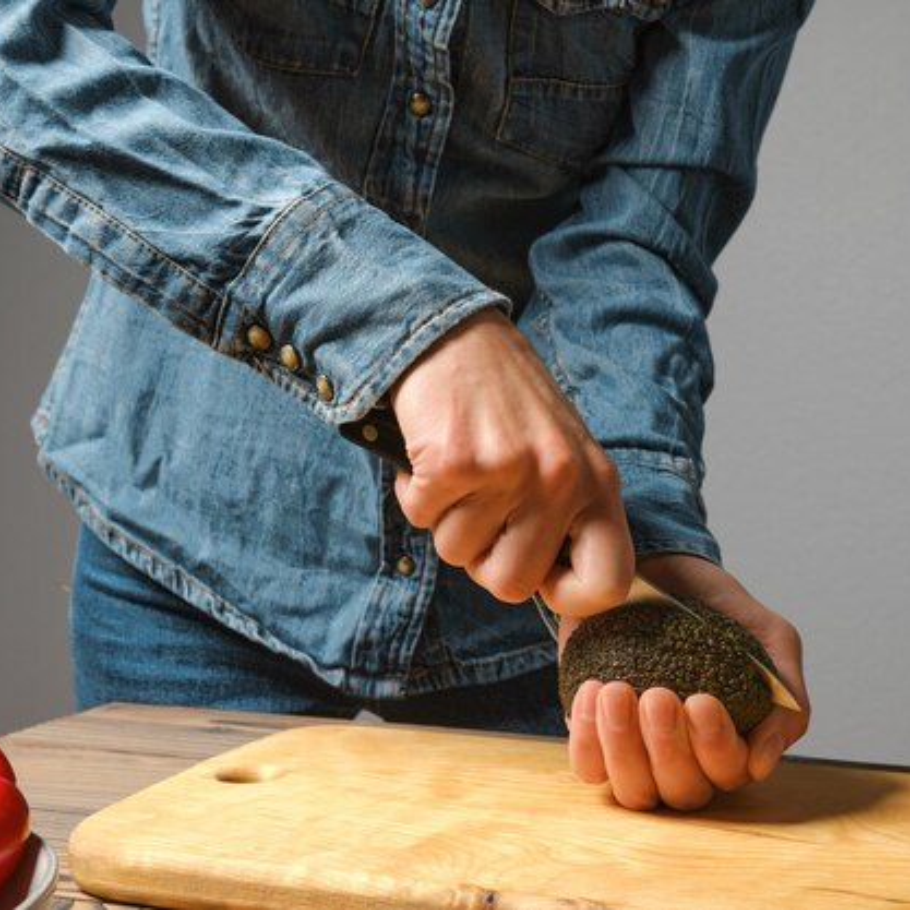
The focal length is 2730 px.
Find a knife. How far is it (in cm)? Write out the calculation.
Position in the image: (642, 590)
Opposite edges: (341, 424), (799, 708)
Size in the image = √((799 - 341)² + (708 - 424)²) = 539 px
Real size ≈ 21.7 cm
Depth = focal length × real size / size in the image = 2730 × 21.7 / 539 = 109.9 cm
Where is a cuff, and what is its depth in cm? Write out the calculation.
Position in the image: (343, 302)
Opposite edges: (217, 328), (503, 295)
Size in the image = √((503 - 217)² + (328 - 295)²) = 288 px
Real size ≈ 11.5 cm
Depth = focal length × real size / size in the image = 2730 × 11.5 / 288 = 109.0 cm
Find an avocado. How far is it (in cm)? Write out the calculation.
Position in the image: (671, 655)
Opposite edges: (568, 640), (773, 671)
Size in the image = √((773 - 568)² + (671 - 640)²) = 207 px
Real size ≈ 8.6 cm
Depth = focal length × real size / size in the image = 2730 × 8.6 / 207 = 113.4 cm
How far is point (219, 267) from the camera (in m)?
1.103
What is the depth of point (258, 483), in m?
1.354
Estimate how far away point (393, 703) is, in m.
1.382
